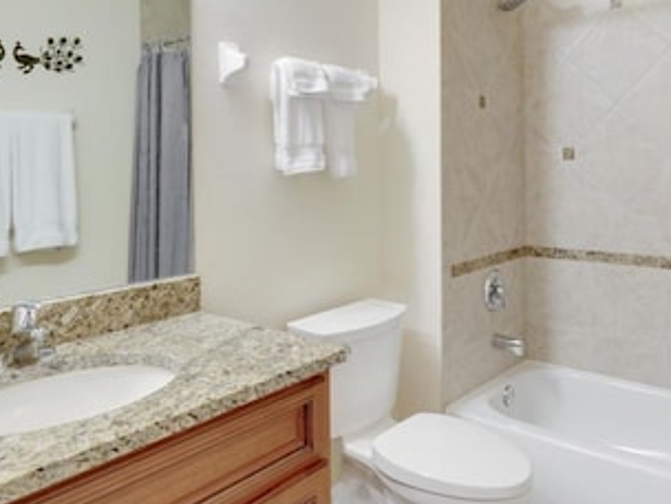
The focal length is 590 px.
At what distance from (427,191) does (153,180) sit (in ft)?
3.07

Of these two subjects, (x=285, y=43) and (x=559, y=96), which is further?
(x=559, y=96)

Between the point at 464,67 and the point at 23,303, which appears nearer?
the point at 23,303

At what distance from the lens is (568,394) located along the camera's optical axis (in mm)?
2402

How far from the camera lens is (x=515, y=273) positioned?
2.45m

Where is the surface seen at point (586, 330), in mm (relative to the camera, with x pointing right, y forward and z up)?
(1017, 2383, -305)

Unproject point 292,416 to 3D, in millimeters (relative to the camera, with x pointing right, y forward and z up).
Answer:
(-78, 1215, -312)

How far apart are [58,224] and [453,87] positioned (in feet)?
4.35

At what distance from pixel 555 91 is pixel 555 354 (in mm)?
1089

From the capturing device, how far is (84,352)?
1.29 metres

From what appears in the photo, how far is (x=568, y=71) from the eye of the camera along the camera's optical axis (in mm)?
2282

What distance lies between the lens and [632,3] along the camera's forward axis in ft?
6.85

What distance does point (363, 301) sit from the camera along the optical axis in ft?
6.77

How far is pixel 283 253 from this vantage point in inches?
71.5

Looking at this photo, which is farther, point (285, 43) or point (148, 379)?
point (285, 43)

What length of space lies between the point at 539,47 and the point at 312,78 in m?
1.21

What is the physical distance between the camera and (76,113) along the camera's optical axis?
1375 mm

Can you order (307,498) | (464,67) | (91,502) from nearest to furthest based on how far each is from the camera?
(91,502), (307,498), (464,67)

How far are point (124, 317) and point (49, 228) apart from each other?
0.26 m

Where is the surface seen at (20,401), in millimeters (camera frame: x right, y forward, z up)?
(-577, 1188, -266)

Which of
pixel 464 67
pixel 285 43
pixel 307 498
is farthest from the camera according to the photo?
pixel 464 67

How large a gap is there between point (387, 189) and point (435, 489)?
101cm

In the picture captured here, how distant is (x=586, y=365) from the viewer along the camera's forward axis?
2405 mm
